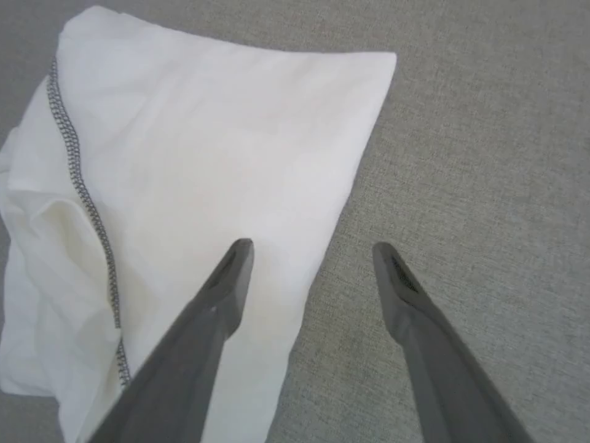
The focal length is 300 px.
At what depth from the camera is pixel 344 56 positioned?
16.3 centimetres

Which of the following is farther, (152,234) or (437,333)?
(152,234)

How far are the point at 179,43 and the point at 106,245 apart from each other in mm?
115

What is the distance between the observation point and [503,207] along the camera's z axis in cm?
14.0

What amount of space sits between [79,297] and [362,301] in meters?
0.127

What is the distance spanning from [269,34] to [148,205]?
0.123m

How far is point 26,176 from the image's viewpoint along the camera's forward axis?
15.0cm

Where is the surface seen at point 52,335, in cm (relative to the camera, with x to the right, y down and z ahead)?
(-11.0, 5.2, 13.6)

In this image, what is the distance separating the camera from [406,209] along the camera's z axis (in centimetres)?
14.4

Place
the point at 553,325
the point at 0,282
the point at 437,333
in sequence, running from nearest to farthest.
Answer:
the point at 437,333, the point at 553,325, the point at 0,282

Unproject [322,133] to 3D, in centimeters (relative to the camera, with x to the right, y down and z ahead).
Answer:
(1.4, -4.3, 15.0)

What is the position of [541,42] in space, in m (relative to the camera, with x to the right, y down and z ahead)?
(0.139, -0.101, 0.162)

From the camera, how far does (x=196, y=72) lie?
0.160 m

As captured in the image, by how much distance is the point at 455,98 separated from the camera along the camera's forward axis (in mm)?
156

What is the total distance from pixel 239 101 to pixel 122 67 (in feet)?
0.220

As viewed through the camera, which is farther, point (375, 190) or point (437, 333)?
point (375, 190)

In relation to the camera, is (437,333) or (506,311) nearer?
(437,333)

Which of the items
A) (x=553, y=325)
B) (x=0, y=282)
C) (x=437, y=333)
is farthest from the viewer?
(x=0, y=282)

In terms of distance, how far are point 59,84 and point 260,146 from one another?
112mm

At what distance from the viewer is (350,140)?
15.1 cm

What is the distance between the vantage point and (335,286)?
140 mm

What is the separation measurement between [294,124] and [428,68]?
0.082 m

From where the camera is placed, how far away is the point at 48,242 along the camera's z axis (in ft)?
0.466
